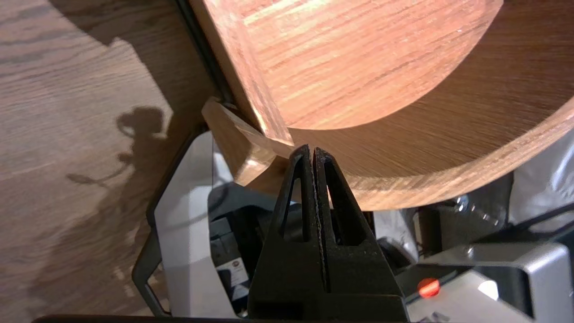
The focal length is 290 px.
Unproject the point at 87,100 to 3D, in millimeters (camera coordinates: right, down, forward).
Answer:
(-408, -134, 593)

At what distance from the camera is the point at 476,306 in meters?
0.27

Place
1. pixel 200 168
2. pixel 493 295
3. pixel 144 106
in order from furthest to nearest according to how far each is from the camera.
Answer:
pixel 144 106
pixel 200 168
pixel 493 295

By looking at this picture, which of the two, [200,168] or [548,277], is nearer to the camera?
[548,277]

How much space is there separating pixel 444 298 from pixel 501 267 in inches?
2.81

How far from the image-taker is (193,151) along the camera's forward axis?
0.45 m

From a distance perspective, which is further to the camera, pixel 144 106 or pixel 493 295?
pixel 144 106

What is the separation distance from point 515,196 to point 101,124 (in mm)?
893

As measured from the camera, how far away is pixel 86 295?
2.430 ft

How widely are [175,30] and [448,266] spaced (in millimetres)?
636

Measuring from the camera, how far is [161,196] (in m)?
0.47

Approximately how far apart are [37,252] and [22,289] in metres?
0.10

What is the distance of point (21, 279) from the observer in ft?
2.21

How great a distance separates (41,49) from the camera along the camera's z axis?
539 millimetres

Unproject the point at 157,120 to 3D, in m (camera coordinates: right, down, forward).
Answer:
(-0.291, -0.102, 0.650)

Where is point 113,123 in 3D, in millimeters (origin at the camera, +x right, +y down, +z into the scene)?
(-374, -92, 625)

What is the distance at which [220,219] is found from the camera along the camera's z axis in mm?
559

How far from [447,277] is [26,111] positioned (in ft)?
2.48

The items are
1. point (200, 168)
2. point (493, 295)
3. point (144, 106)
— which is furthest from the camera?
point (144, 106)

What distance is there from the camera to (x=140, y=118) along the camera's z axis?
63.8cm

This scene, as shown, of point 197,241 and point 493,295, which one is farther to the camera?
point 197,241

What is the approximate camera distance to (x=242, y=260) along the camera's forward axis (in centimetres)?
61.5

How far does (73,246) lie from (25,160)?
0.23 m
